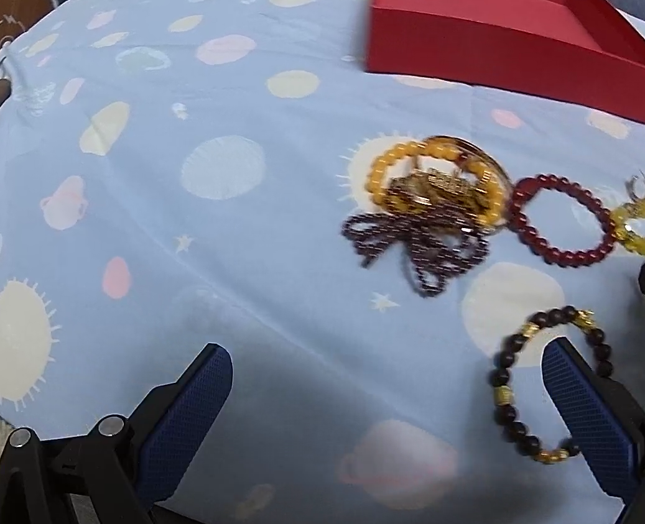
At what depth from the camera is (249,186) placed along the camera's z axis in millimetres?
176

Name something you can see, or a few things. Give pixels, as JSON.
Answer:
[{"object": "dark bead bracelet", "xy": [508, 399]}]

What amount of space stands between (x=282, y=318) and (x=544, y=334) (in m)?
0.100

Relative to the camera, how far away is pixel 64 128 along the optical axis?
224 mm

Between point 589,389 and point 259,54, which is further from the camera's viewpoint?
point 259,54

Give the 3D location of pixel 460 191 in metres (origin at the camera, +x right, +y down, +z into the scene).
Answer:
(0.061, -0.031, 0.159)

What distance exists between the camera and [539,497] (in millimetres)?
98

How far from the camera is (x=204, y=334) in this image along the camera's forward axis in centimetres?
14.2

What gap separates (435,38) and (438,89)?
0.122 feet

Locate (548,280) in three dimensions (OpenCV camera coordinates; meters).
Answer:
(0.091, 0.009, 0.137)

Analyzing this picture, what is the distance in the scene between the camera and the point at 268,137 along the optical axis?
0.190 meters

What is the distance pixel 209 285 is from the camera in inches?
5.99

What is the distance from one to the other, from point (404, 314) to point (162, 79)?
228 mm

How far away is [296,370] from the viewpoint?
0.132 m

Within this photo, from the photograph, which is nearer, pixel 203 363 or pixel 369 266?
pixel 203 363

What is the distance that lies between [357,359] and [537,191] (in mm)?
114

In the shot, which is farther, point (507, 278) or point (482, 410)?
point (507, 278)

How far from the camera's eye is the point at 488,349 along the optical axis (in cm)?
12.8
